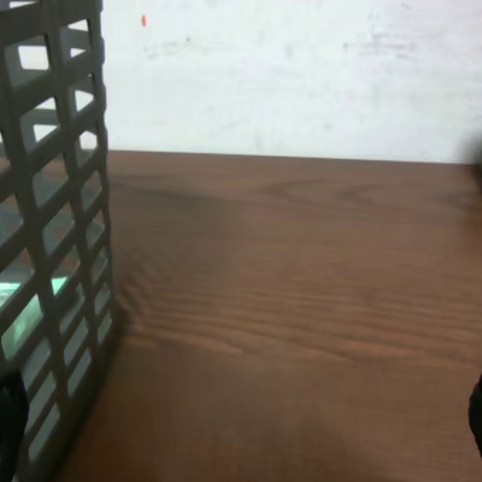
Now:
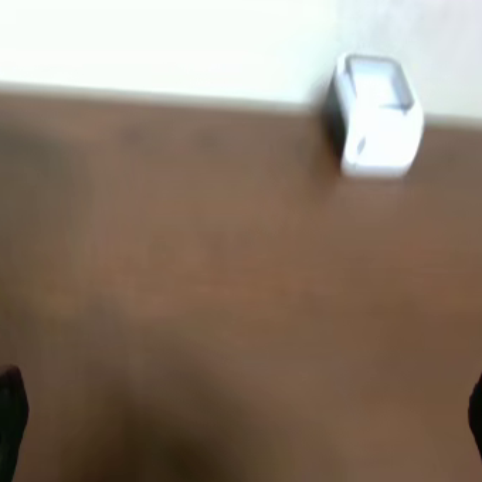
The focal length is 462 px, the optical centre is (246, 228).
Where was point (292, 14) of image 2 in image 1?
[439, 71]
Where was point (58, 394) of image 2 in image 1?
[210, 441]
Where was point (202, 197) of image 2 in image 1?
[350, 252]
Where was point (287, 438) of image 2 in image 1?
out of view
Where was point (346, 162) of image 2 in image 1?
out of view
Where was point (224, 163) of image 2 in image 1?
[371, 219]
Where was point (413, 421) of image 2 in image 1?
out of view
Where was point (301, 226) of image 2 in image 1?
[463, 283]
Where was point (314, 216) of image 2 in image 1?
[477, 273]
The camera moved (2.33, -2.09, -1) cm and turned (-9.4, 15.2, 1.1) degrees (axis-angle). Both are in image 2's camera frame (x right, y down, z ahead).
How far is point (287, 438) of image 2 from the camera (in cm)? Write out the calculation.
In image 1: out of view, so can't triangulate
Depth ≈ 27.8 cm
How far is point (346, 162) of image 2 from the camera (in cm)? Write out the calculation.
In image 1: out of view, so can't triangulate
Depth ≈ 51.8 cm
